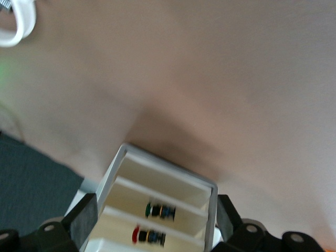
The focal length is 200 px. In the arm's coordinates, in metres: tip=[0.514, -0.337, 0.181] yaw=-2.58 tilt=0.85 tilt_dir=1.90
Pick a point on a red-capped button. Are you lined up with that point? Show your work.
Red-capped button: pixel (148, 237)
Where the gripper would land if lowered straight down: (195, 67)
Gap right in the picture ≈ -0.055 m
Gap up in the picture ≈ -0.375 m
Picture right, in the arm's axes = (cos(yaw), sin(yaw)) = (cos(-2.58), sin(-2.58)) = (-0.846, -0.533)
Picture up, in the arm's axes = (-sin(yaw), cos(yaw)) = (0.533, -0.846)
Move = gap right × picture right + gap up × picture up = -0.055 × (-0.846, -0.533) + (-0.375) × (0.533, -0.846) = (-0.153, 0.347) m
New position = tip + move = (0.514, -0.337) + (-0.153, 0.347) = (0.361, 0.010) m
Distance to move = √((-0.153)² + 0.347²) = 0.379 m
Lined up (within 0.02 m)? 0.379 ≥ 0.02, so no
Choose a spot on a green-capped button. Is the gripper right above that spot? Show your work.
Green-capped button: pixel (160, 211)
Where the gripper would land if lowered straight down: (195, 67)
Gap right in the picture ≈ -0.044 m
Gap up in the picture ≈ -0.383 m
Picture right, in the arm's axes = (cos(yaw), sin(yaw)) = (cos(-2.58), sin(-2.58)) = (-0.846, -0.533)
Picture up, in the arm's axes = (-sin(yaw), cos(yaw)) = (0.533, -0.846)
Move = gap right × picture right + gap up × picture up = -0.044 × (-0.846, -0.533) + (-0.383) × (0.533, -0.846) = (-0.167, 0.347) m
New position = tip + move = (0.514, -0.337) + (-0.167, 0.347) = (0.347, 0.010) m
Distance to move = √((-0.167)² + 0.347²) = 0.385 m
Lined up (within 0.02 m)? 0.385 ≥ 0.02, so no
